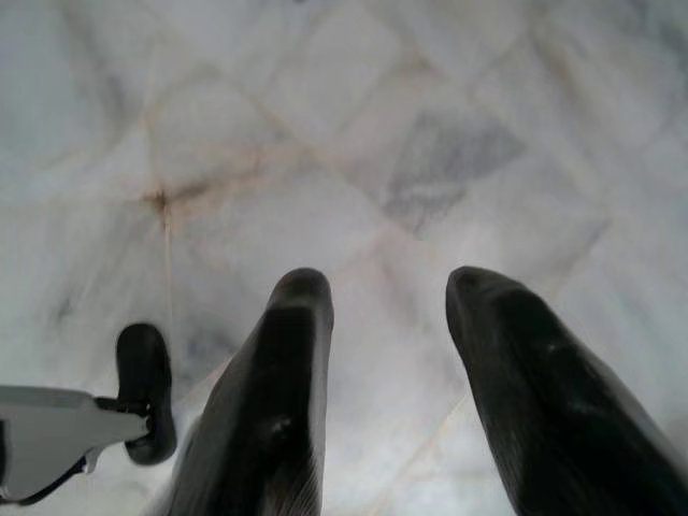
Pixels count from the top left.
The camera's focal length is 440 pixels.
the spot at (460, 170) distance to camera: 28.1 inches
sensor-to-spot at (577, 117) distance: 31.1 inches
the spot at (546, 201) depth (from camera): 28.3 inches
estimated 3D distance, the spot at (546, 201) to the spot at (558, 20): 15.7 inches
the spot at (568, 247) camera distance: 27.8 inches
camera range to the spot at (558, 20): 33.0 inches
the spot at (95, 95) depth: 28.7 inches
the spot at (273, 125)–the spot at (460, 170) distance: 12.6 inches
